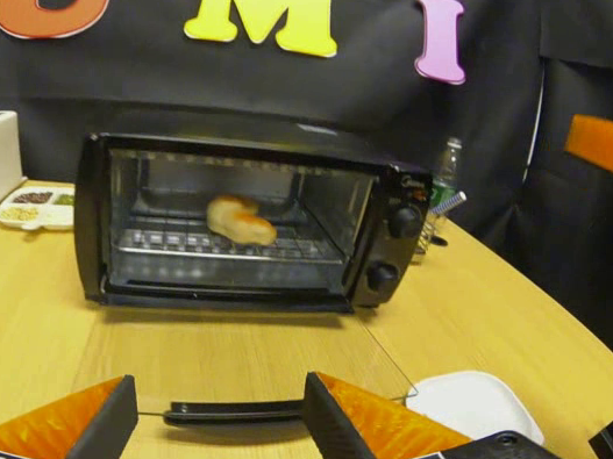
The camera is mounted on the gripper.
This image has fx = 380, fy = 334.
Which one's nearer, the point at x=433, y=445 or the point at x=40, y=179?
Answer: The point at x=433, y=445
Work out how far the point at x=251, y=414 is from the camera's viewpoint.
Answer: Roughly 22.1 cm
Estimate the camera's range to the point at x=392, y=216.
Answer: Roughly 34.5 cm
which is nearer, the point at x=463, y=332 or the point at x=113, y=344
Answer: The point at x=113, y=344
